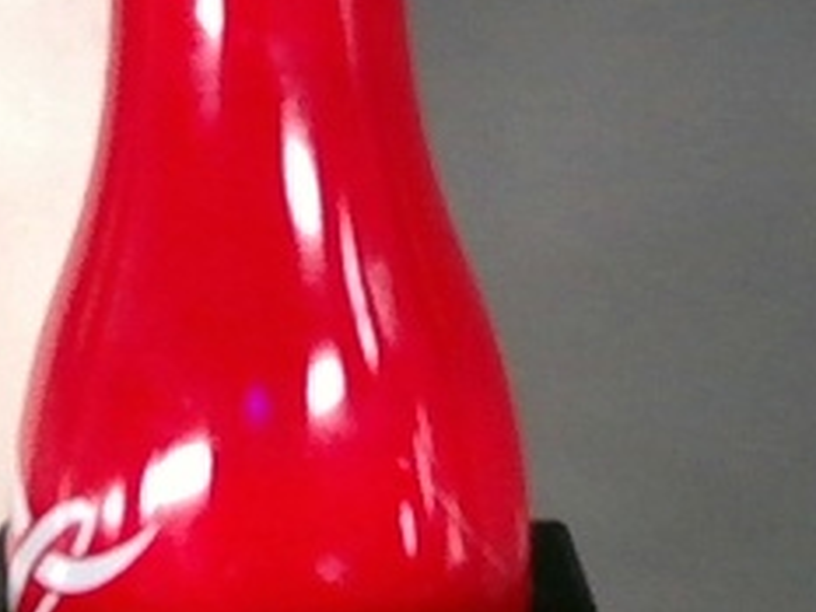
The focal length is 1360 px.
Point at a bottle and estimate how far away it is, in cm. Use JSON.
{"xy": [271, 533], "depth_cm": 11.8}
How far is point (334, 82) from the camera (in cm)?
12.3
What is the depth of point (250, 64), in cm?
12.2
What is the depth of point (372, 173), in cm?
12.5
